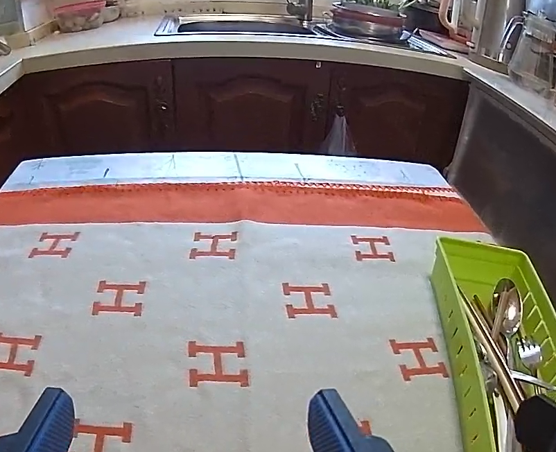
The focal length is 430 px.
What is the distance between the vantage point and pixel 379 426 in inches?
11.45

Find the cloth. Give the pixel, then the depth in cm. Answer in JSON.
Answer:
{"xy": [175, 315], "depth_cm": 35.8}

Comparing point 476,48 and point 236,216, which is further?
point 476,48

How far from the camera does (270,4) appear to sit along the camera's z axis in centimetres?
134.2

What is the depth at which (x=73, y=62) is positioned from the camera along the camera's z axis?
0.85 meters

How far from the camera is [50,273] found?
0.38 metres

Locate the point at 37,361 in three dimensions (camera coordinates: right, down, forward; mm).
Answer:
(-195, 109, 295)

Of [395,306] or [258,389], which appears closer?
[258,389]

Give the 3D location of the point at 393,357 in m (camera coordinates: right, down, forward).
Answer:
(0.103, 0.109, 0.347)

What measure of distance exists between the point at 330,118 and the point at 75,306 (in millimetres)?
836

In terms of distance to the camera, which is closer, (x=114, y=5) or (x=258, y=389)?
(x=258, y=389)

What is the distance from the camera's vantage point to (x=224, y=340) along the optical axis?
0.34 metres

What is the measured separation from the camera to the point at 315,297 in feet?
1.31

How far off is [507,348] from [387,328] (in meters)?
0.12

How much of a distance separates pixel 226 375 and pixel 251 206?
9.48 inches

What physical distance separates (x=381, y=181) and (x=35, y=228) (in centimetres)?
47.3

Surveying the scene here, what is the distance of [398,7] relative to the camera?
3.776 feet

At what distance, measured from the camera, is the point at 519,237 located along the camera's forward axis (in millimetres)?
841
